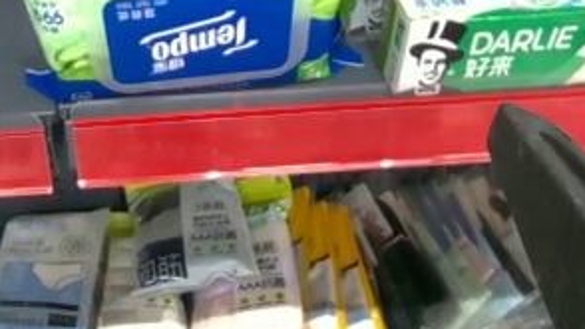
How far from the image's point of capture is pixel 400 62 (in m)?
0.388

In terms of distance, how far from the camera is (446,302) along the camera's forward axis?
0.886 meters

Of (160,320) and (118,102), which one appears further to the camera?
(160,320)

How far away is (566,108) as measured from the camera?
408mm

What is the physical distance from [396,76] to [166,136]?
0.141 m

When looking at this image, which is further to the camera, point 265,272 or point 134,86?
point 265,272

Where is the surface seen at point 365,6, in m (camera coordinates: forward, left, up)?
(0.427, -0.045, 0.101)

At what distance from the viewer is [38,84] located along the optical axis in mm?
372

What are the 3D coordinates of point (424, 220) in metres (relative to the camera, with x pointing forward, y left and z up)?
(0.961, -0.183, -0.079)

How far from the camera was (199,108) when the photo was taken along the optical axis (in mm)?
373

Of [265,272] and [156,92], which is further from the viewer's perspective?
[265,272]

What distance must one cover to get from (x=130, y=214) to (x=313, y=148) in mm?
468

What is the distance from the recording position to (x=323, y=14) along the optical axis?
363mm

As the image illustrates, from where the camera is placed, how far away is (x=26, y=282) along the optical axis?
0.719m

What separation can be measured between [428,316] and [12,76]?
2.122ft

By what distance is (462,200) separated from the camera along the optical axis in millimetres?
992

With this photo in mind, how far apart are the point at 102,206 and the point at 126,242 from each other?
75 mm

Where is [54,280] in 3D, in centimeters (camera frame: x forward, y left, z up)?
(72.7, 27.7, -13.6)

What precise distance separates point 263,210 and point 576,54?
1.541 ft

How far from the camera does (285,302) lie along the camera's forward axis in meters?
0.754

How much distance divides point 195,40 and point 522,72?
0.192 meters
